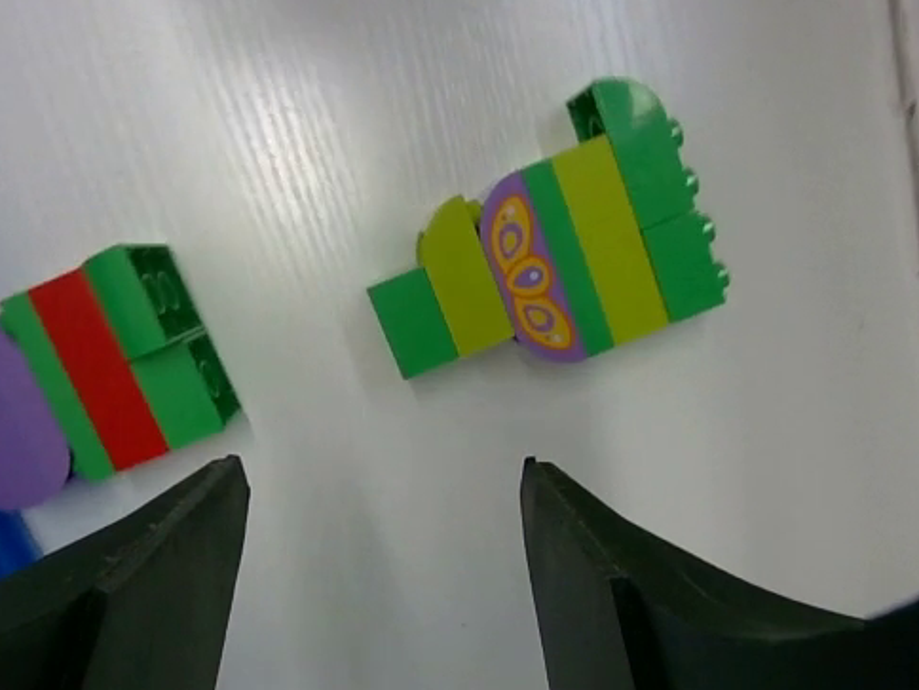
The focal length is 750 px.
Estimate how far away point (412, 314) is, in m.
0.233
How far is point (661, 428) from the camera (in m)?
0.275
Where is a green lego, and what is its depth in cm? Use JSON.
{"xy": [135, 282], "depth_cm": 21.1}
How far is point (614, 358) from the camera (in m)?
0.269
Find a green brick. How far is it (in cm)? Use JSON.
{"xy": [414, 329], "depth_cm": 23.4}
